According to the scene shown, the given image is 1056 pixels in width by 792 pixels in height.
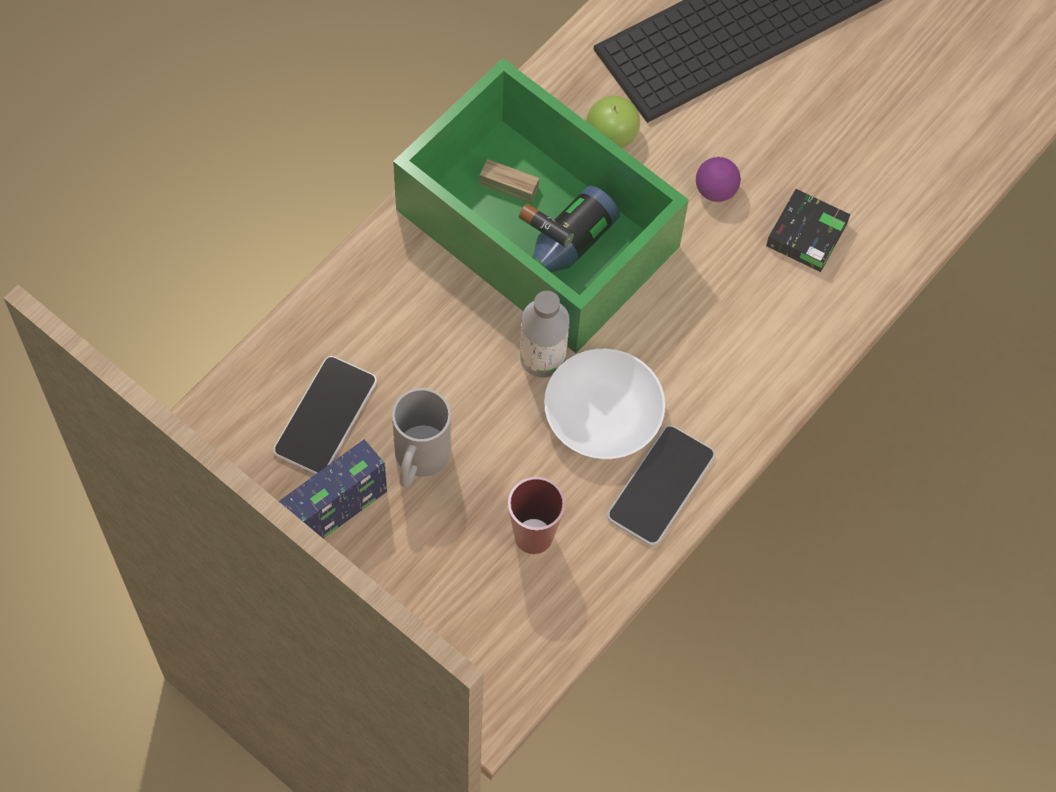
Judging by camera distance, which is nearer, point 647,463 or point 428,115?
point 647,463

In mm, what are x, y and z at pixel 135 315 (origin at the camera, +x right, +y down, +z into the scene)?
(-638, -131, 3541)

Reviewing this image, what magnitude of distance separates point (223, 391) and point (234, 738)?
803 mm

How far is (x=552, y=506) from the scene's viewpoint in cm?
252.3

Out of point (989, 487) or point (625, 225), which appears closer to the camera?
point (625, 225)

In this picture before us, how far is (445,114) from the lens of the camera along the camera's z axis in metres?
2.664

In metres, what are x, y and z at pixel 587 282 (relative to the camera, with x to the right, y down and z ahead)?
(0.074, -0.141, 2.705)

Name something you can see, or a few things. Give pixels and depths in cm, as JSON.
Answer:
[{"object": "block", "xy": [509, 180], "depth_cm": 273.6}, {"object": "bowl", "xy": [605, 403], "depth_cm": 263.7}]

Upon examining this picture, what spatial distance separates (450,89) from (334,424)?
4.136ft

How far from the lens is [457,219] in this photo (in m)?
2.626

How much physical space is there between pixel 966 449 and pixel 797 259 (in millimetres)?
880

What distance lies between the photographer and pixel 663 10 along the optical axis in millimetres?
2865

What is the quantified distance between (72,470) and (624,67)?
3.841ft

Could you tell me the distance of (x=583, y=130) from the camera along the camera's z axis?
266.0cm

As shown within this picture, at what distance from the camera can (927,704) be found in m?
3.306

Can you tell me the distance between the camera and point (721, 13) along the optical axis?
9.392 ft

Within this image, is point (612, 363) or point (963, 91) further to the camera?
point (963, 91)

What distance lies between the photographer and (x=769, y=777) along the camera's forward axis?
3253 mm
